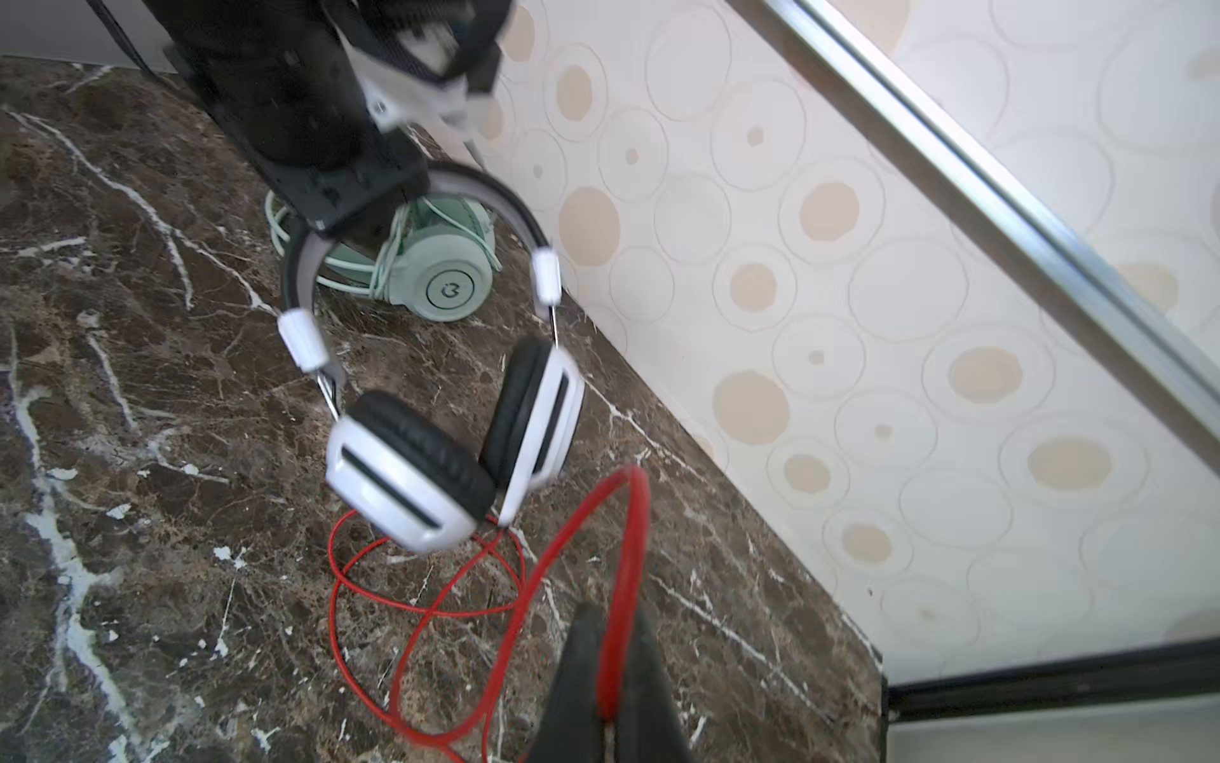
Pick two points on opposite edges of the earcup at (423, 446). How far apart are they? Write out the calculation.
Actual size ≈ 8.5 cm
Opposite edges: (361, 395), (492, 502)
Size in pixels = √((492 - 361)² + (502 - 395)²) = 169 px
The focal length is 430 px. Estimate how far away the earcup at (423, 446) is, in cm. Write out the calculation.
Distance from the camera = focal length · actual size / size in pixels = 430 · 8.5 / 169 = 21.6 cm
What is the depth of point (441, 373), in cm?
46.6
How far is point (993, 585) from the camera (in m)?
0.51
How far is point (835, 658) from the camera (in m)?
0.56
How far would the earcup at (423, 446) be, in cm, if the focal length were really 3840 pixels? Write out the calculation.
Distance from the camera = focal length · actual size / size in pixels = 3840 · 8.5 / 169 = 193.1 cm
